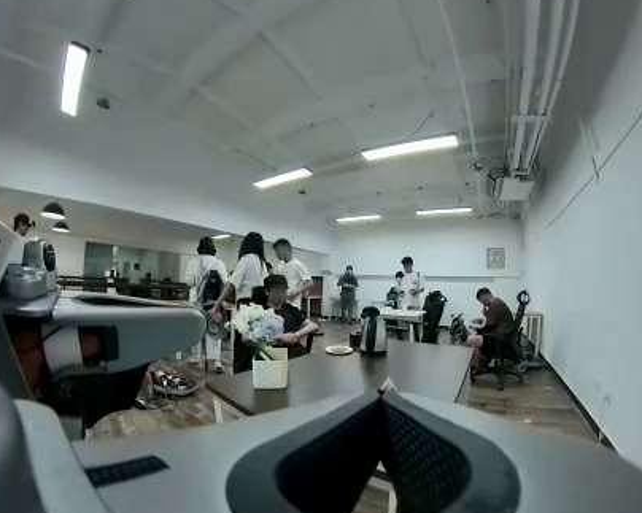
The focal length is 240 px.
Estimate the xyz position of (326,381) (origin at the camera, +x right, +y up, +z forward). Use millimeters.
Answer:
(5, -481, 866)

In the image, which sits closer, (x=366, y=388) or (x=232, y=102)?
(x=366, y=388)

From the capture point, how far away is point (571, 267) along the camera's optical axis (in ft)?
5.703

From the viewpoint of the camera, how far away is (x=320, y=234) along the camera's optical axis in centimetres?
691.4

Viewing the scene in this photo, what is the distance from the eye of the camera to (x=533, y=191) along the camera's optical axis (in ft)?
10.928

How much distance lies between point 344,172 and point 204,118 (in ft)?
8.761

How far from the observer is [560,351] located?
6.075 feet

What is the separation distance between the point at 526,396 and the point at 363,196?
205.46 inches

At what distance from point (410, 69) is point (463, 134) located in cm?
136.2

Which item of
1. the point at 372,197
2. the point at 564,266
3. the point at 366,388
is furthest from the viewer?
the point at 372,197

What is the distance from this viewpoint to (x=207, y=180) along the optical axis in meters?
4.646

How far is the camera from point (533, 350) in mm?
2891

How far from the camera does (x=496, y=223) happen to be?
4.590 metres

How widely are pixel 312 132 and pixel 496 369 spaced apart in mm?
4388

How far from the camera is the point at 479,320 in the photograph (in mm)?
4446

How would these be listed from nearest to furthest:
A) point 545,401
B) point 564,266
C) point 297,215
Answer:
1. point 545,401
2. point 564,266
3. point 297,215

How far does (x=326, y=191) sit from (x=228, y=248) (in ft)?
9.404

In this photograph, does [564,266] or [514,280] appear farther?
[514,280]

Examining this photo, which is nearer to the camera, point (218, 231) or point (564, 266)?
point (564, 266)

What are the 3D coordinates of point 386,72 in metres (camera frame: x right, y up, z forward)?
(0.662, 2.240, 2.477)

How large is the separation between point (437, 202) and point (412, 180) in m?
1.043

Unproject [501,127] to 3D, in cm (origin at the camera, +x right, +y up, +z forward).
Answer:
(244.0, 194.8, 262.1)

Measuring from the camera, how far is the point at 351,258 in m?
6.052
